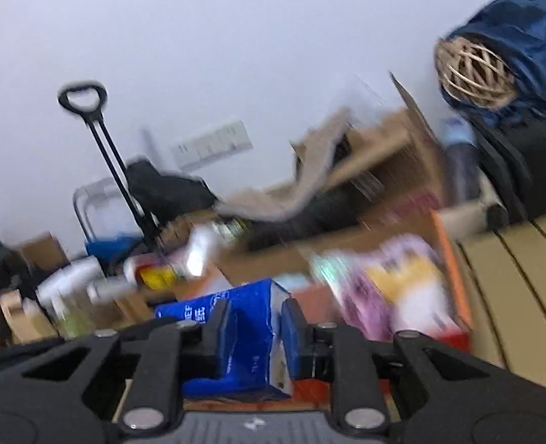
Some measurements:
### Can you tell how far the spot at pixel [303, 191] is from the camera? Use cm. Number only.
65.8

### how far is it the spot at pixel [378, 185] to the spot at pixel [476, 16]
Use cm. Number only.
51.8

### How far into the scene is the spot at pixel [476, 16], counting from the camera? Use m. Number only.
0.707

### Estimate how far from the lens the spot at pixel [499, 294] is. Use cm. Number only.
35.3

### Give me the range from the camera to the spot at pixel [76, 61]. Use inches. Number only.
43.4

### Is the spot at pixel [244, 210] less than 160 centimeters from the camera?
yep

